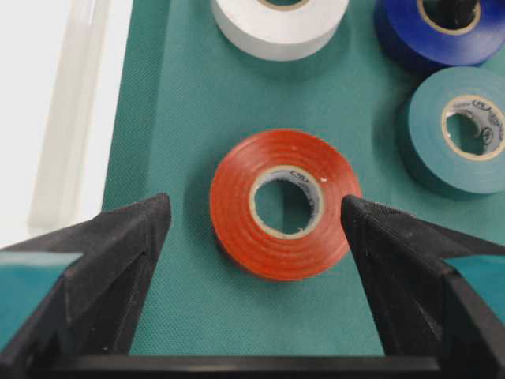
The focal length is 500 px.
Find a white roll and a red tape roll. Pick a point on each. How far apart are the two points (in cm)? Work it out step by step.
White roll: pixel (271, 31), depth ~ 26.0 cm
Red tape roll: pixel (292, 155), depth ~ 24.3 cm
Gap across the image ~ 6.6 cm
Depth gap = 26.0 - 24.3 = 1.7 cm
Total distance = sqrt(gap across the image**2 + depth gap**2) = sqrt(6.6**2 + 1.7**2) = 6.8 cm
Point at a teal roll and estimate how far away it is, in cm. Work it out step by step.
Position in the image: (470, 92)
Opposite edges: (451, 68), (451, 193)
Apparent size = 193 - 68 = 125 px
True size ~ 6.8 cm
Depth = focal length * true size / apparent size = 500 * 6.8 / 125 = 27.2 cm
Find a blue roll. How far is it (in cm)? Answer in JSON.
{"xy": [424, 47], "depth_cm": 26.8}
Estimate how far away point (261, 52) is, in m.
0.269
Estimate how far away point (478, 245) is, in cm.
10.9
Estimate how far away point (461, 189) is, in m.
0.248
